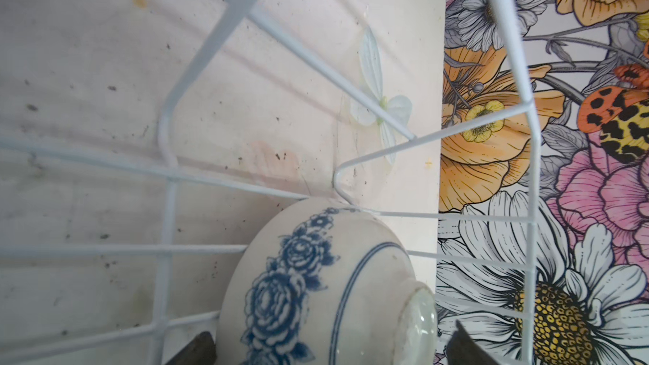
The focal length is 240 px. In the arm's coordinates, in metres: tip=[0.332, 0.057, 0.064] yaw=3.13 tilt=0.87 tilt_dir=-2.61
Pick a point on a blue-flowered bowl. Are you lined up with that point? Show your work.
Blue-flowered bowl: at (316, 300)
Where the gripper would land, going straight down: (327, 346)
Error right in the picture ≈ -0.010 m
Error up in the picture ≈ 0.022 m
Picture right, in the arm's axes = (cos(yaw), sin(yaw)) = (cos(3.13), sin(3.13)) = (-1.000, 0.012)
Picture up, in the arm's axes = (-sin(yaw), cos(yaw)) = (-0.012, -1.000)
Move = error right · picture right + error up · picture up = -0.010 · (-1.000, 0.012) + 0.022 · (-0.012, -1.000) = (0.010, -0.022) m
Goal = tip + move = (0.332, 0.057) + (0.010, -0.022) = (0.342, 0.035) m
Length of the move = √(0.010² + (-0.022)²) = 0.024 m
Lined up (within 0.02 m)? 0.024 ≥ 0.02, so no
